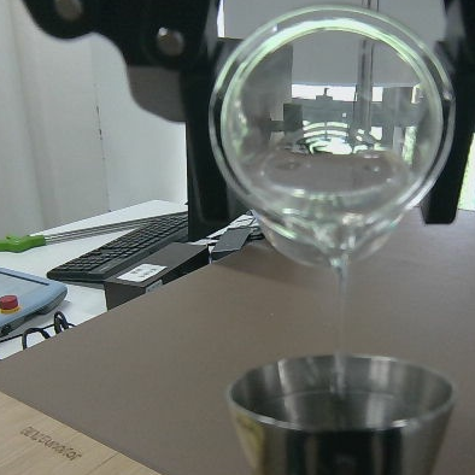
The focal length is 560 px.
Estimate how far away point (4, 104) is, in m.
2.27
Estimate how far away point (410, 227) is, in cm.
112.0
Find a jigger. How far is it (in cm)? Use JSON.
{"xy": [340, 432], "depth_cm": 9.8}
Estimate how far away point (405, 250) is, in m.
0.99
